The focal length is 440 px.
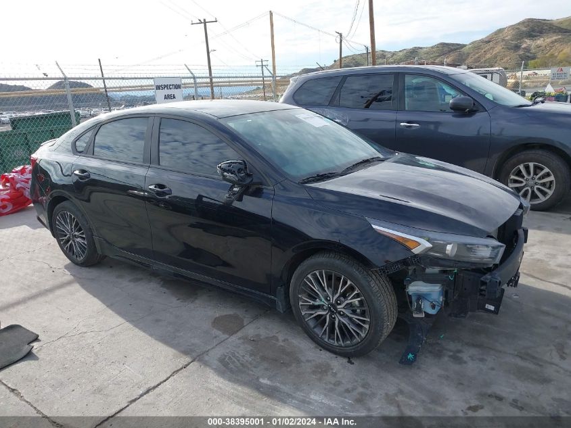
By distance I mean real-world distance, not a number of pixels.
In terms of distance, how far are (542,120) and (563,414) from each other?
3967 millimetres

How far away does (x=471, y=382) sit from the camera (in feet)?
8.74

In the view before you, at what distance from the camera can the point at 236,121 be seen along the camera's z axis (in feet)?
11.4

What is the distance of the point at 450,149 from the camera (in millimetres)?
5732

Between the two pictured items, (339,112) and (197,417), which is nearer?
(197,417)

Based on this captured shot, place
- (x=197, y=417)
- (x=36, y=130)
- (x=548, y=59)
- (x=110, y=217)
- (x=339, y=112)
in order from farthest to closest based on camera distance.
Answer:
(x=548, y=59), (x=36, y=130), (x=339, y=112), (x=110, y=217), (x=197, y=417)

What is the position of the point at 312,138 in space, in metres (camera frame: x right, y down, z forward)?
(0.22, -0.62, 3.63)

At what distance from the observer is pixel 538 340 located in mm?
3036

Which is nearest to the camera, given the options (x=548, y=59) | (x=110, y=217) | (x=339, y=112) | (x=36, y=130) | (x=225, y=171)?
(x=225, y=171)

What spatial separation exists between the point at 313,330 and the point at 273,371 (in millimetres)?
395

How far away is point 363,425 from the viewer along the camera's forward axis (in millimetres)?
2373

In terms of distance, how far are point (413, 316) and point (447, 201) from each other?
767 mm

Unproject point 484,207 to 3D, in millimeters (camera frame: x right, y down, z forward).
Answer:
(1305, -40, 2894)

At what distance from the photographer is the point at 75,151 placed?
173 inches

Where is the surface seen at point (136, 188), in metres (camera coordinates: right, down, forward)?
(-1.25, -0.22, 3.73)

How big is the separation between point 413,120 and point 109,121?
3822 millimetres

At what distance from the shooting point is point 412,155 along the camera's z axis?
4.17 meters

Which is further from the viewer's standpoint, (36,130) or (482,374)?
(36,130)

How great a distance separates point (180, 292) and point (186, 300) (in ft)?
0.60

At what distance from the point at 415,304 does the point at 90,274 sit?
3310 mm

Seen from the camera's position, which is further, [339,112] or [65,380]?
[339,112]

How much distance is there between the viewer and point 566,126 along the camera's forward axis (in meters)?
5.16

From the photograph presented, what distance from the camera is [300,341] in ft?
10.4
